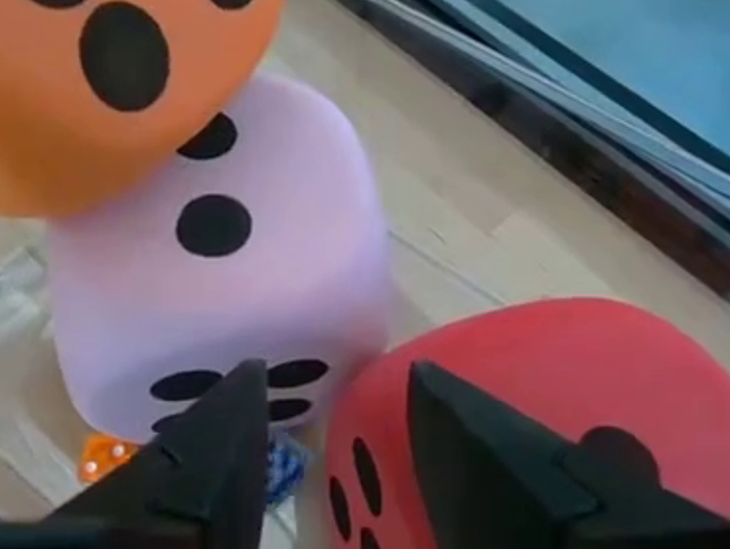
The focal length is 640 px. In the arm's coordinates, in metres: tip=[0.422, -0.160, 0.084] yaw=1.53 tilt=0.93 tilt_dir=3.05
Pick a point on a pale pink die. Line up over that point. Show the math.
Pale pink die: at (219, 241)
Going straight down, the gripper lands at: (299, 515)
Offset right in the image ≈ -0.024 m
Offset up in the image ≈ 0.039 m
Image right, in the arm's axes = (cos(yaw), sin(yaw)) = (cos(1.53), sin(1.53)) = (0.041, 0.999)
Image up, in the arm's axes = (-sin(yaw), cos(yaw)) = (-0.999, 0.041)
Move = offset right * image right + offset up * image up = -0.024 * (0.041, 0.999) + 0.039 * (-0.999, 0.041) = (-0.040, -0.022) m
Goal = tip + move = (0.422, -0.160) + (-0.040, -0.022) = (0.382, -0.182) m
Distance to move = sqrt((-0.040)^2 + (-0.022)^2) = 0.046 m
Already lined up (within 0.02 m)? 0.046 >= 0.02, so no
